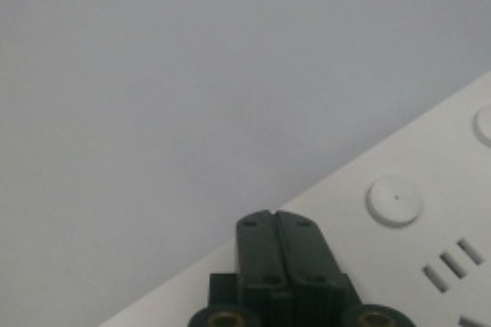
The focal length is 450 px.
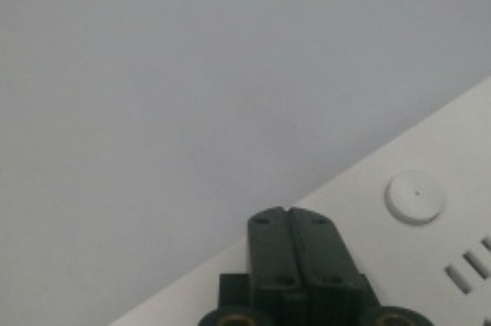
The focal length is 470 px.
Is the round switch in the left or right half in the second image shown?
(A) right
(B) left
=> (A) right
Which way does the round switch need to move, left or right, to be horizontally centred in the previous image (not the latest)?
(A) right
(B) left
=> (B) left
